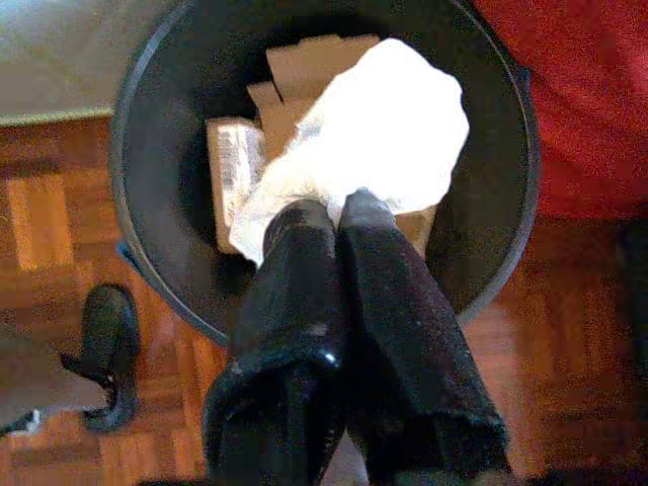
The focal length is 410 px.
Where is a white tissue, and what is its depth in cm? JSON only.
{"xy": [386, 131], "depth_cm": 10.4}
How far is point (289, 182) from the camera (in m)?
0.094
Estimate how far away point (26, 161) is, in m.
0.628
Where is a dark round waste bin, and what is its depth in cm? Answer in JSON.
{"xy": [189, 75], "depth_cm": 33.0}
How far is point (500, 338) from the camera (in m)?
0.666
